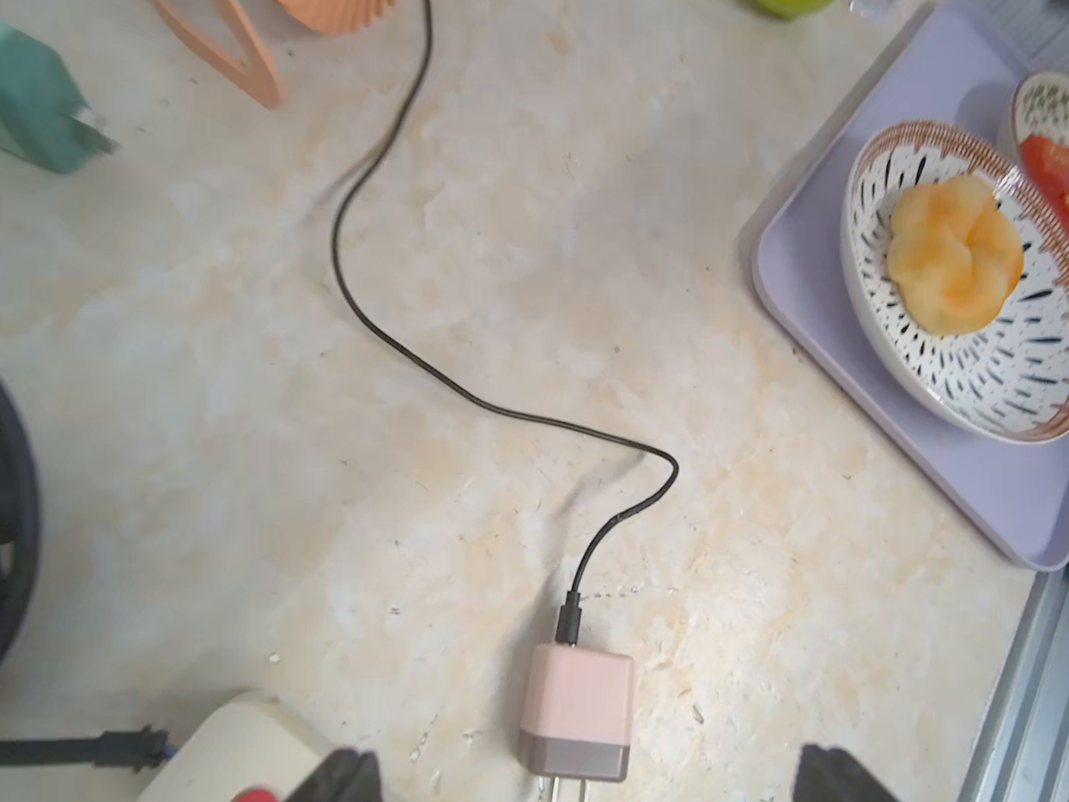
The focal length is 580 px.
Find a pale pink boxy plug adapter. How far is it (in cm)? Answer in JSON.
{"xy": [578, 701], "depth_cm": 22.7}
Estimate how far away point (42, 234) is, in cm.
22.3
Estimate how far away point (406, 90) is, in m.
0.292
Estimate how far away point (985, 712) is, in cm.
32.0
